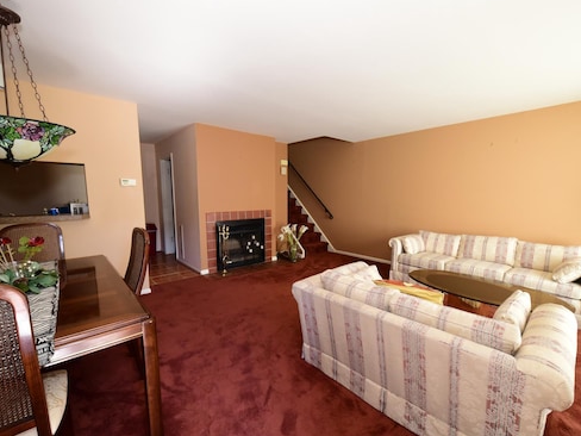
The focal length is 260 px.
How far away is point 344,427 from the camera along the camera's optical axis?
4.62ft

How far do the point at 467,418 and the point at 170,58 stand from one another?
289 cm

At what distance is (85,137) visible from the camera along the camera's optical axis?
9.45 feet

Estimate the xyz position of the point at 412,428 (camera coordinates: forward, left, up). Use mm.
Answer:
(1361, -652, -1120)

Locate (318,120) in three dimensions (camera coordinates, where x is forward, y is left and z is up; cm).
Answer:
(379, -41, 137)

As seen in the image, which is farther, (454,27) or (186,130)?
(186,130)

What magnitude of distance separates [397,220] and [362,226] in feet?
2.33

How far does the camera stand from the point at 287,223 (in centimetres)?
561

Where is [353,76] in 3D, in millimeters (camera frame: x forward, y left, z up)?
(2379, -564, 1249)

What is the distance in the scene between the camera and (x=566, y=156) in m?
2.98

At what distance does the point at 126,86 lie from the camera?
2.64m

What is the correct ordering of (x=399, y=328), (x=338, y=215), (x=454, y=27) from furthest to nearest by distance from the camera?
(x=338, y=215), (x=454, y=27), (x=399, y=328)

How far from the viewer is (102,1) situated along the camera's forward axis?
1.49 m

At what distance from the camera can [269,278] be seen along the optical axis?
3968 millimetres

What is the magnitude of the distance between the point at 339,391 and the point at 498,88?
3.10 meters

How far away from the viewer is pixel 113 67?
2236 millimetres

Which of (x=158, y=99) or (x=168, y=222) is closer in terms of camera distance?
(x=158, y=99)

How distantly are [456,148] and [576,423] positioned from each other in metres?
3.34

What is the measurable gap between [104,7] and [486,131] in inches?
166

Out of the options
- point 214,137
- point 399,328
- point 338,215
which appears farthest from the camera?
point 338,215

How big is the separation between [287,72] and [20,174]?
3.52 metres

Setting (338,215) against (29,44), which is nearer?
(29,44)

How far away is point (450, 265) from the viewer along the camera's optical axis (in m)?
3.25
